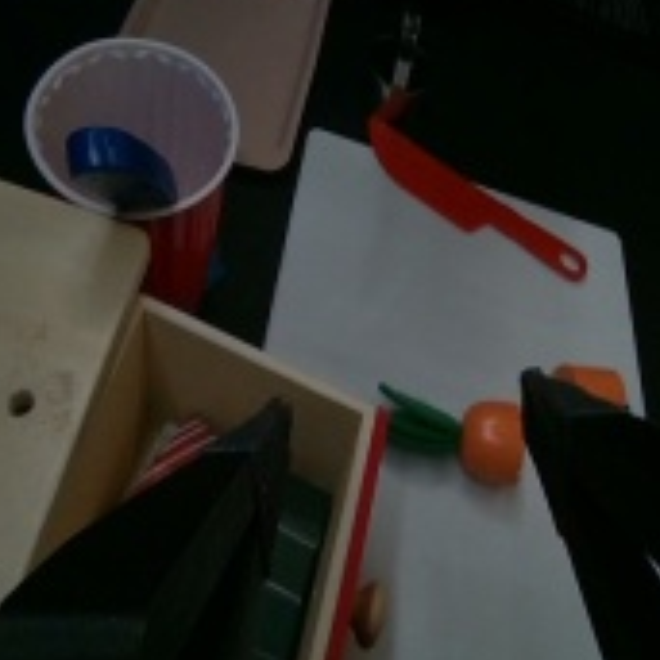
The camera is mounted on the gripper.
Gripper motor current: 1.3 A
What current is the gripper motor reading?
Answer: 1.3 A
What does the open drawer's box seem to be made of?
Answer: wood
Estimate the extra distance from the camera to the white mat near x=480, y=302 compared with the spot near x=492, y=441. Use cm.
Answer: 8.4cm.
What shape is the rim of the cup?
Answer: round
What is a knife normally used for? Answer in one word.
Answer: cutting
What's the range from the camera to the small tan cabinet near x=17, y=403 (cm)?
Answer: 26.0cm.
